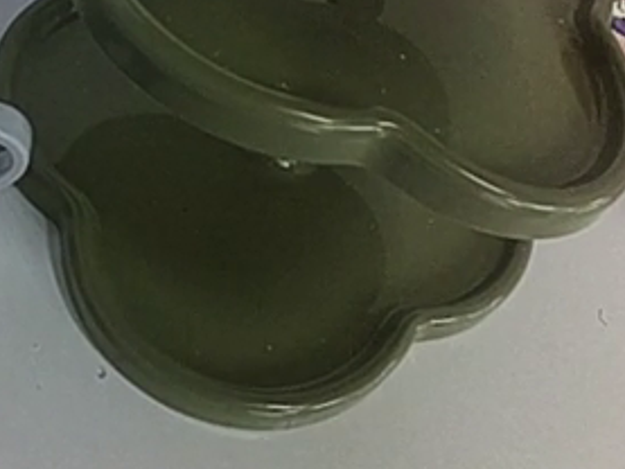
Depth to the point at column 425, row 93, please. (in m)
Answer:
I'd estimate 0.242 m.
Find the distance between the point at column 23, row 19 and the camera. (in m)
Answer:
It's 0.354 m away.
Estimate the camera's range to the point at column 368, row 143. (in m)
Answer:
Close to 0.213 m.
